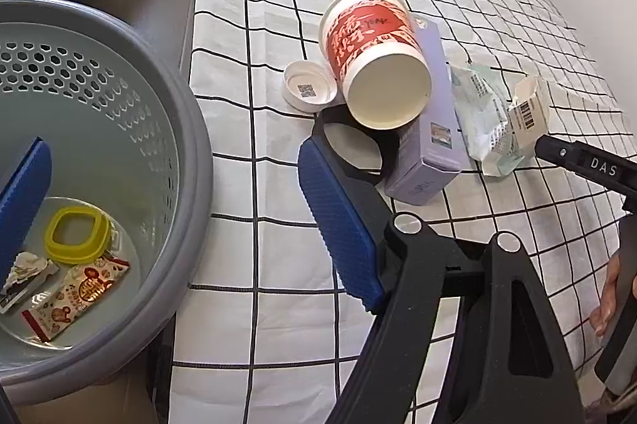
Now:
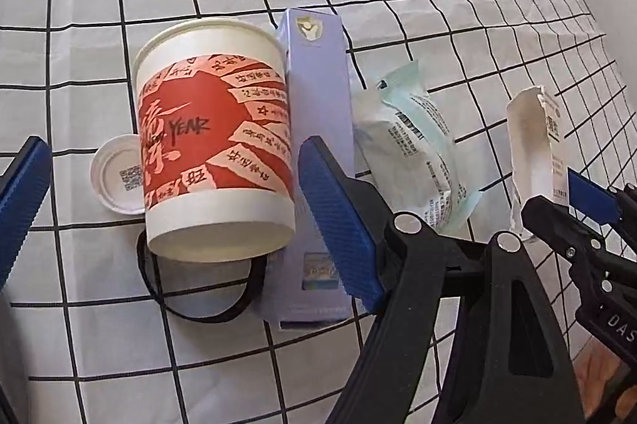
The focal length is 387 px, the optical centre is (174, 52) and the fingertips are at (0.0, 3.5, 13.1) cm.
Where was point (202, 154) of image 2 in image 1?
[386, 30]
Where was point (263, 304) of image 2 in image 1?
[397, 170]
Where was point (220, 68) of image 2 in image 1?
[386, 5]
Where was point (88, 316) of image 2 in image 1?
[272, 172]
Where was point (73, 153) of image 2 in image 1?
[267, 67]
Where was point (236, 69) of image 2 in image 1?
[394, 8]
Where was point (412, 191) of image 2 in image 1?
[482, 124]
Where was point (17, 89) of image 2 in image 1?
[227, 22]
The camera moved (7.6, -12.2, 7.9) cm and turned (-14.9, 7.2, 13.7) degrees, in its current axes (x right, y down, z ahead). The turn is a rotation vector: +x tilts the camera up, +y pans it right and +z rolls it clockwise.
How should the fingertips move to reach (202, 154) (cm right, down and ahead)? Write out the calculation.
Same point in image 1: (386, 30)
Lens distortion: large, but it has little effect on this depth
Without the rotation = (386, 30) rotated by (14.9, -7.2, -13.7) degrees = (315, -115)
Parallax in y = -115 - 154 = -269 px
Pixels from centre = -115 - 52 = -167 px
Depth = (focal length * move down - pixels from centre * move ahead) / parallax = (387 * (-12.2) - (-167) * 7.9) / (-269) = (-4721.4 - (-1319.3)) / (-269) = -3402.1 / (-269) = 12.6 cm
Right of the camera = (x - centre x) * depth / focal length = (202 - 174) * 12.6 / 387 = 0.9 cm
Down from the camera = (y - centre y) * depth / focal length = (154 - 52) * 12.6 / 387 = 3.3 cm
From the fingertips = (right, down, depth) - fingertips = (0.9, 3.3, 12.6) - (0.0, 3.5, 13.1) = (0.9, -0.2, -0.5) cm
Between the fingers? yes
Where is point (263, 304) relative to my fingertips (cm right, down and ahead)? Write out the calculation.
Same point in image 1: (397, 170)
Lens distortion: too large to triangulate
Depth by eye ≈ 13.8 cm
Right of the camera ≈ 3.8 cm
Down from the camera ≈ 10.9 cm
From the fingertips = (right, down, depth) - fingertips = (3.8, 10.9, 13.8) - (0.0, 3.5, 13.1) = (3.8, 7.4, 0.7) cm
Between the fingers? no
